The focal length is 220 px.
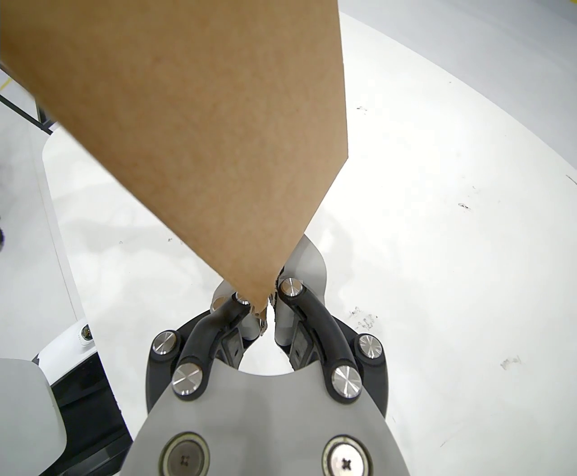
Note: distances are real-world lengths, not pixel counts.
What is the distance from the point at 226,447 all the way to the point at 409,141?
1.059 feet

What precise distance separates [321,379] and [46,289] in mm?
1597

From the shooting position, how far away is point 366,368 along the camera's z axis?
68mm

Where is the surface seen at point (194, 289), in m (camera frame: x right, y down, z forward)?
(-0.095, 0.058, 0.265)

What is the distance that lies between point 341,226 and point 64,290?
1.426 metres

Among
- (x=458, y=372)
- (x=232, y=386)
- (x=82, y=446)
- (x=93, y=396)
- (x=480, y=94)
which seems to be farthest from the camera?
(x=93, y=396)

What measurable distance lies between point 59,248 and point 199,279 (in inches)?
54.47

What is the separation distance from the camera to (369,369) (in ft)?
0.224

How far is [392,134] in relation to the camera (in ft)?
0.860

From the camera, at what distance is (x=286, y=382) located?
0.203 ft

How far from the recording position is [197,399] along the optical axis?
58 millimetres

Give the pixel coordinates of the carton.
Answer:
(189,112)

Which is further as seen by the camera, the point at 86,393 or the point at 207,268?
the point at 86,393

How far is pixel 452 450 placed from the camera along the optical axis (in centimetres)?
17.6

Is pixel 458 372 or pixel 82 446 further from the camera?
pixel 82 446

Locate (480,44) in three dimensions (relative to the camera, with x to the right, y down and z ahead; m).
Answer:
(1.133, -1.080, 0.979)

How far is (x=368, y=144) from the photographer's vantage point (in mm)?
265

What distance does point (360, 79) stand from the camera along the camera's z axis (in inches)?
11.49
